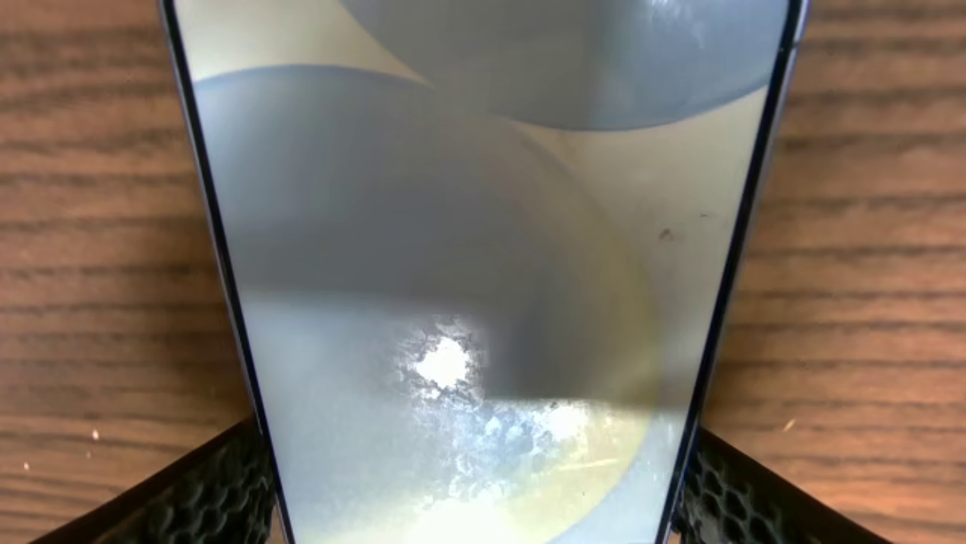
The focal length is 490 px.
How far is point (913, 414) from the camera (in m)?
0.091
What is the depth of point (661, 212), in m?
0.074
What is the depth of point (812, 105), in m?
0.069
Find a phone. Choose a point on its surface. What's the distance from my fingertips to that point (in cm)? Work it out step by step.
Where the fingertips would meet: pixel (479, 446), depth ~ 9.5 cm
Phone: pixel (480, 159), depth ~ 7.1 cm
Forward = object depth - fingertip depth = 7.1 - 9.5 = -2.4 cm
Right of the fingertips ~ 0.0 cm
Down from the fingertips ~ -5.0 cm
Total distance = sqrt(forward**2 + right**2 + down**2) = sqrt((-2.4)**2 + 0.0**2 + (-5.0)**2) = 5.5 cm
